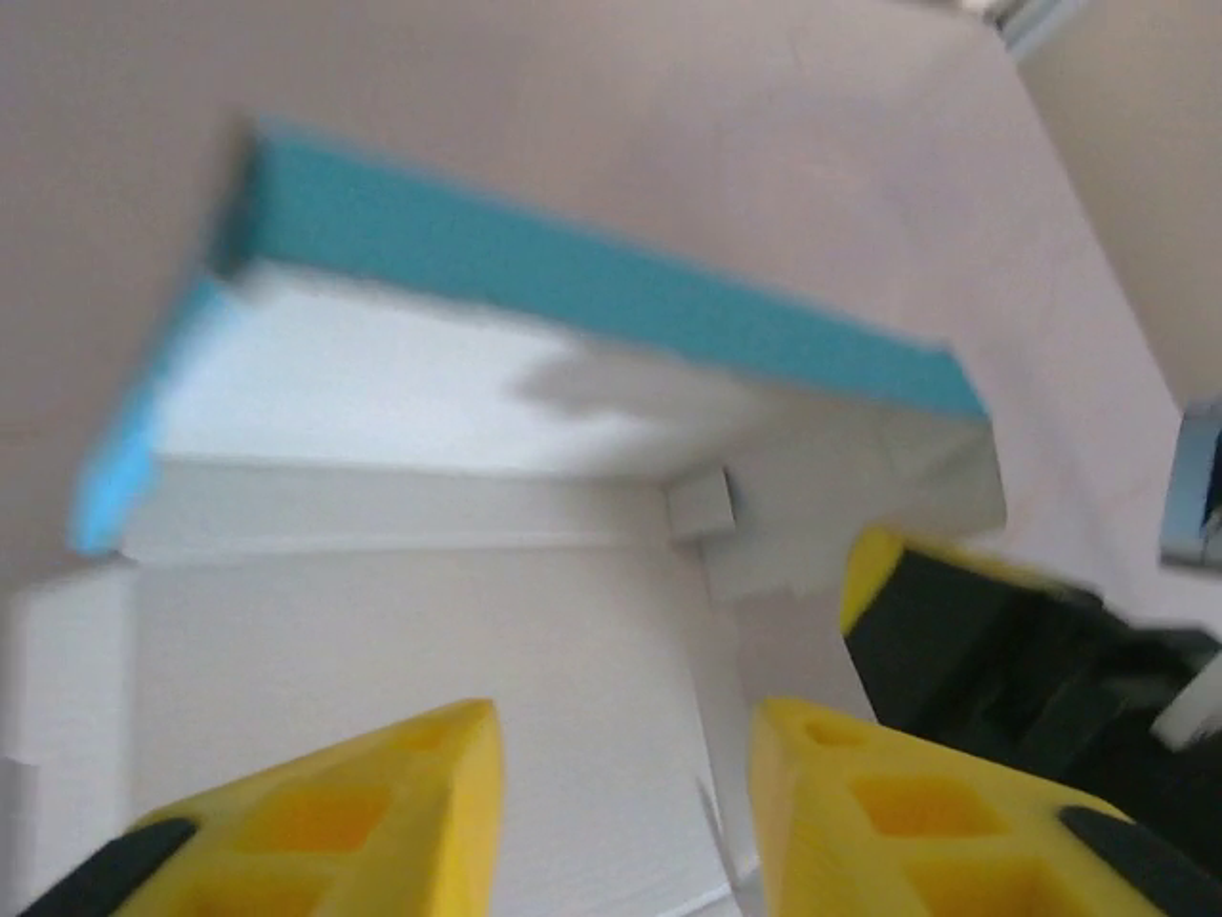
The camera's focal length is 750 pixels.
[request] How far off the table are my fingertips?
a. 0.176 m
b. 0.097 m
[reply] a
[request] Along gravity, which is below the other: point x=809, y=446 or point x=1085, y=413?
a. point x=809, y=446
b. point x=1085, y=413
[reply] b
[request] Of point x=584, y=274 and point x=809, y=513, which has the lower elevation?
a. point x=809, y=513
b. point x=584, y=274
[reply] a
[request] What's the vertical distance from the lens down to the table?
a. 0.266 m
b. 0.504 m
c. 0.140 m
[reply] a
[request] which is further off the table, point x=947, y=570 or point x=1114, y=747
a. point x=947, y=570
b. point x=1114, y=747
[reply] b
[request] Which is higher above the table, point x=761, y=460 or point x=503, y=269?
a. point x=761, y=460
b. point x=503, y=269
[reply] b
